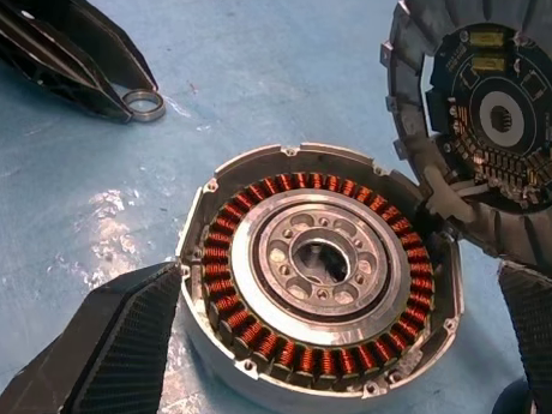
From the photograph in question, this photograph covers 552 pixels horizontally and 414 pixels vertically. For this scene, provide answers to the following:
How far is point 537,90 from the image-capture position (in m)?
0.111

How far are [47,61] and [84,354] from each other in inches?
6.71

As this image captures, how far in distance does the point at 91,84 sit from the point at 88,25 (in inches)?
1.29

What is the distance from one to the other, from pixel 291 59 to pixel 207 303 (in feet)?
0.559

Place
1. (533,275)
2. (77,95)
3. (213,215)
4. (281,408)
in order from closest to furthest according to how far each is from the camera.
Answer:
(533,275), (281,408), (213,215), (77,95)

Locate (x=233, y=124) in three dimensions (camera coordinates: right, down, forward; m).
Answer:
(-0.021, -0.040, 0.231)

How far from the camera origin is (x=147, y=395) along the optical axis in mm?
82

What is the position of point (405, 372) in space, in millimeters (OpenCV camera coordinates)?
(38, 48, 136)

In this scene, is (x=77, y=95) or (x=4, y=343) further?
(x=77, y=95)

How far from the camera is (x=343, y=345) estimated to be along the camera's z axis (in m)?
0.138

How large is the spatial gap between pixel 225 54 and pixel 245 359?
0.180m

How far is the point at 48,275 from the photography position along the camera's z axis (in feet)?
0.554

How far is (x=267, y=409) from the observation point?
0.151 m

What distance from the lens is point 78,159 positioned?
20.2 centimetres

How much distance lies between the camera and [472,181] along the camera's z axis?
142 mm

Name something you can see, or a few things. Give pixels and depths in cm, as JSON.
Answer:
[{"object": "housing", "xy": [317, 271], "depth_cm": 15.8}, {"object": "lid", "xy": [532, 97], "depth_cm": 11.3}]

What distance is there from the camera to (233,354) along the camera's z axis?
0.131m

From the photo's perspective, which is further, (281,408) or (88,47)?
(88,47)
